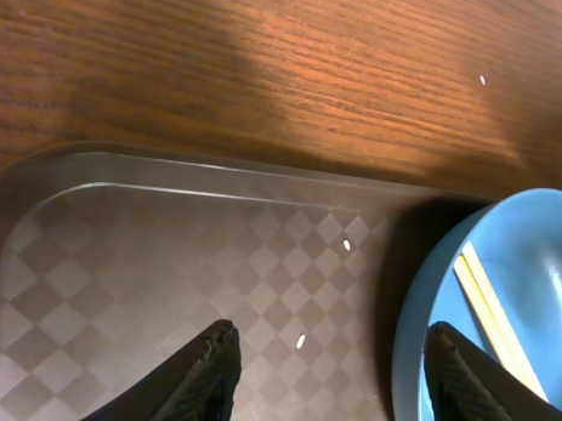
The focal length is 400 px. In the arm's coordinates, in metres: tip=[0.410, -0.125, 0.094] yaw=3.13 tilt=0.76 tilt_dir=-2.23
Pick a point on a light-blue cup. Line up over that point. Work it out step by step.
Light-blue cup: pixel (539, 234)
Spot straight below the gripper: (220, 298)
Error right in the image ≈ 0.205 m
Error up in the image ≈ 0.035 m
Image right, in the arm's axes = (cos(yaw), sin(yaw)) = (cos(3.13), sin(3.13)) = (-1.000, 0.012)
Image up, in the arm's axes = (-sin(yaw), cos(yaw)) = (-0.012, -1.000)
Move = error right · image right + error up · image up = 0.205 · (-1.000, 0.012) + 0.035 · (-0.012, -1.000) = (-0.205, -0.033) m
Target = tip + move = (0.410, -0.125) + (-0.205, -0.033) = (0.205, -0.158) m
Length of the move = √((-0.205)² + (-0.033)²) = 0.208 m
Lined up before the move (within 0.02 m)? 0.208 ≥ 0.02, so no
